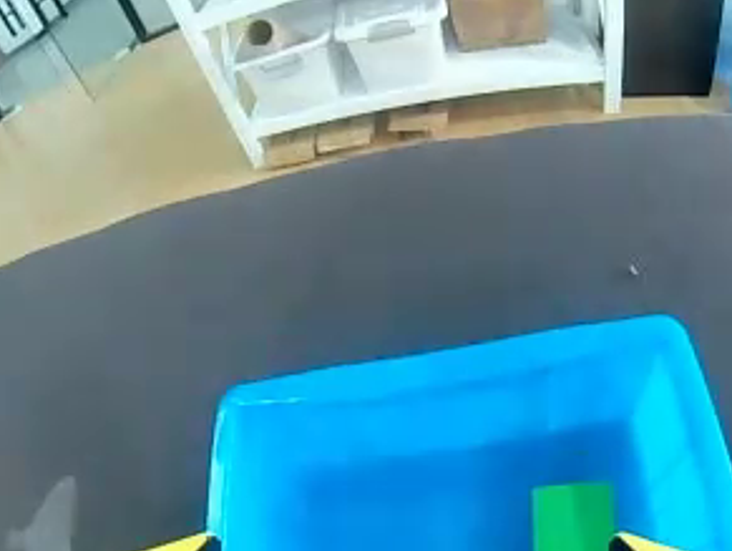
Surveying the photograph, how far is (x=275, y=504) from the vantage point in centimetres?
20.0

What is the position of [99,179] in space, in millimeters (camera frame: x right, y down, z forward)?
(-1162, -448, 2093)

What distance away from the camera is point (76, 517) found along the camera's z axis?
0.861 ft

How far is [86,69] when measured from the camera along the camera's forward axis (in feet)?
10.463

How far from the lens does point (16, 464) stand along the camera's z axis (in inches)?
11.97

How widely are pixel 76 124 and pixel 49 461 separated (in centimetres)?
291.6

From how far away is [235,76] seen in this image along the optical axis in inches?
59.31

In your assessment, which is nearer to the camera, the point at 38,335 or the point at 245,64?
the point at 38,335

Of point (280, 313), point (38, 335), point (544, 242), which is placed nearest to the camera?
point (544, 242)

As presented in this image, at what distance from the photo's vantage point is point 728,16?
3.707ft

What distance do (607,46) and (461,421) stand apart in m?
1.420

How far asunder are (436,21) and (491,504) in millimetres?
1332

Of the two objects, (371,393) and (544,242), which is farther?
(544,242)

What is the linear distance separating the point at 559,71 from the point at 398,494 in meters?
1.427

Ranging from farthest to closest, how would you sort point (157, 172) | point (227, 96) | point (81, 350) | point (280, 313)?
point (157, 172), point (227, 96), point (81, 350), point (280, 313)

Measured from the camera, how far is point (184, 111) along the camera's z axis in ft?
7.175

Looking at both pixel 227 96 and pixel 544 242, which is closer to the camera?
pixel 544 242

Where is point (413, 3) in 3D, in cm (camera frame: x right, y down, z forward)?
(10.5, -74.8, 131.7)

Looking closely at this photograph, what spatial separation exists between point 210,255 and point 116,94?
284.7 centimetres

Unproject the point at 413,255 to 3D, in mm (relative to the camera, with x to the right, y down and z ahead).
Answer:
(27, -12, 302)

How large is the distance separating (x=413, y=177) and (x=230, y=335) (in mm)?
152

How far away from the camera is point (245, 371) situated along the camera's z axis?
287 mm

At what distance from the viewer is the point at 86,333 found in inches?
13.97
